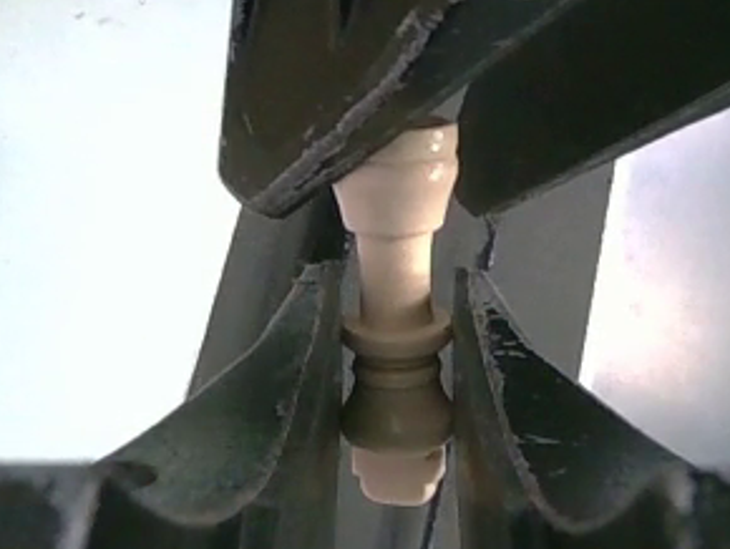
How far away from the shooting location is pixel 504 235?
15.03 inches

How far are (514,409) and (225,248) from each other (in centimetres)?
24.0

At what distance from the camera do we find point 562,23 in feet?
0.471

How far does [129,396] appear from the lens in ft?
1.000

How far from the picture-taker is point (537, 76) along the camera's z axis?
14.9cm

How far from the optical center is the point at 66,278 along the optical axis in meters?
0.294

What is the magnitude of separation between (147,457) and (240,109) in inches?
2.55

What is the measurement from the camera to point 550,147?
149 millimetres

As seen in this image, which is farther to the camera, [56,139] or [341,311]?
[56,139]

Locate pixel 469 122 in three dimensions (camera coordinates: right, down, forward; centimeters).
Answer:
(1.7, -2.6, 16.2)

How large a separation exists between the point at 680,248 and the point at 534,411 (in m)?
0.375

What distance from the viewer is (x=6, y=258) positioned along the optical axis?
28.4 cm

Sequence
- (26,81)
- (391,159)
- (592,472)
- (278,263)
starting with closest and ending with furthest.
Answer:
1. (592,472)
2. (391,159)
3. (26,81)
4. (278,263)

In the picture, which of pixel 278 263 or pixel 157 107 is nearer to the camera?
pixel 157 107

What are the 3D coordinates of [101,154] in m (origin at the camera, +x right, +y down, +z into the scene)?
(-0.079, -0.037, 0.299)

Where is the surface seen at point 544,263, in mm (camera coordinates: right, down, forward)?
(72, -5, 394)

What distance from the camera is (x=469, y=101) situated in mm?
162

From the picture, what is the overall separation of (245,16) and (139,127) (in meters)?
0.184

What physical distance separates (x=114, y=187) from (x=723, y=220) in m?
0.292

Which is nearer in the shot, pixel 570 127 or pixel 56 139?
pixel 570 127

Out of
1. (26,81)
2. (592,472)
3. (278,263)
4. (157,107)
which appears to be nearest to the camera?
(592,472)

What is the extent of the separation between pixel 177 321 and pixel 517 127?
183mm

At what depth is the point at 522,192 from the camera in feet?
0.512
